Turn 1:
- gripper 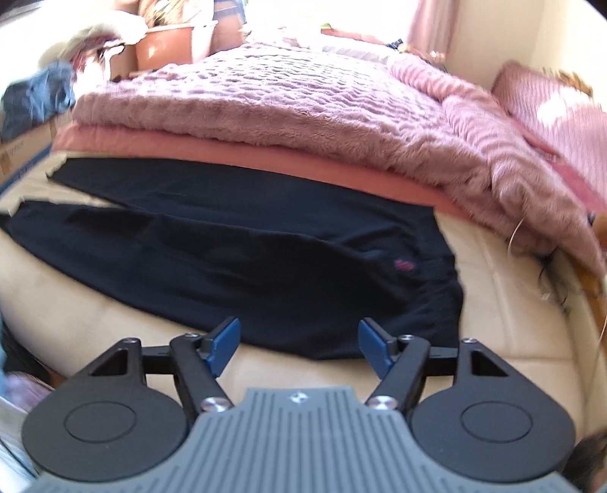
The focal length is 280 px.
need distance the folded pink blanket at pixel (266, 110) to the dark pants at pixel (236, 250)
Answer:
402 millimeters
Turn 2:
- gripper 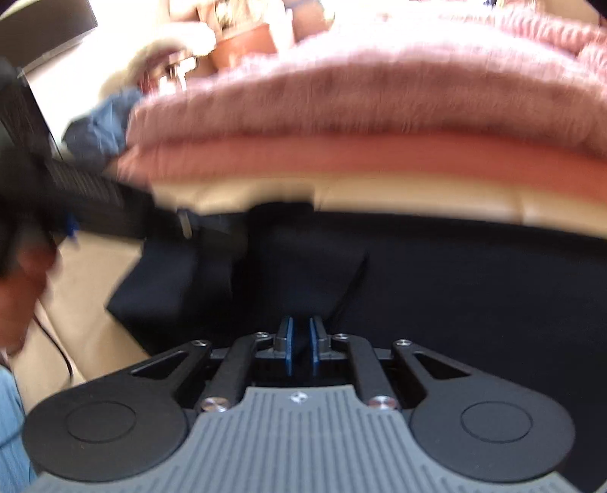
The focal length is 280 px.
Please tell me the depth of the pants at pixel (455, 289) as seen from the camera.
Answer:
165 millimeters
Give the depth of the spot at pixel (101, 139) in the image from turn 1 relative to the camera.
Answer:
645 millimeters
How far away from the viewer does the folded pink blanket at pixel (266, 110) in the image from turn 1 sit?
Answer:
615 millimeters
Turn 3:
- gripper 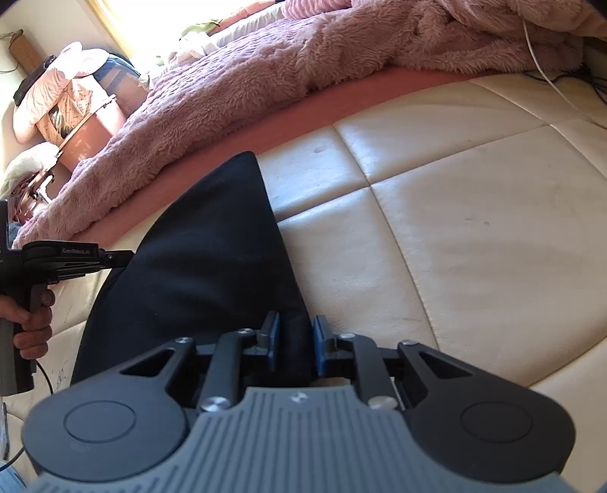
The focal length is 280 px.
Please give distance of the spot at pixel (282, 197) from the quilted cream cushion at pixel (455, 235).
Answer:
167 millimeters
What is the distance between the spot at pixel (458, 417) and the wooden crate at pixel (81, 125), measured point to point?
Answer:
2370 millimeters
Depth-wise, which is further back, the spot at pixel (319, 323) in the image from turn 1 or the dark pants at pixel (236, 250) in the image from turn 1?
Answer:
the dark pants at pixel (236, 250) in the image from turn 1
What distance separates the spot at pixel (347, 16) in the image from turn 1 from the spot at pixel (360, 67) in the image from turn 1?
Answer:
999 millimeters
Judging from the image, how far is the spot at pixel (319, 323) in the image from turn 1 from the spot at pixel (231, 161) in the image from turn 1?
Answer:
457 millimeters
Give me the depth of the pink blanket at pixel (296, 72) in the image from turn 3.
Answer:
361 millimeters
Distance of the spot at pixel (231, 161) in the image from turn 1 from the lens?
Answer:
631 millimeters
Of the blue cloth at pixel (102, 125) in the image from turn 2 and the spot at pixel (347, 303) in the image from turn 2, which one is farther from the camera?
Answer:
the blue cloth at pixel (102, 125) in the image from turn 2
